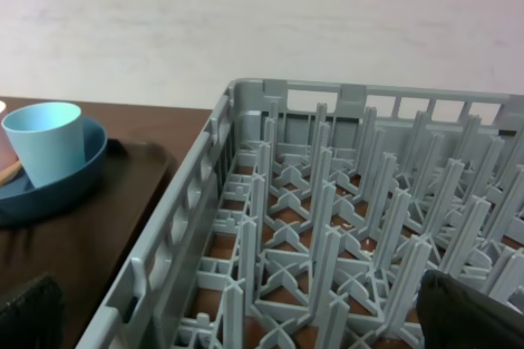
<question>So the gripper opens to 0.05 m. Is the light blue cup too wide for it?</question>
<answer>yes</answer>
<question>In the wrist camera's frame, what's the left/right, up/down and forward/back translation from the light blue cup near [52, 116] to the blue plate near [18, 205]? Measure in meters. A rough figure will do.</question>
<answer>left: 0.00 / down: 0.09 / back: 0.06</answer>
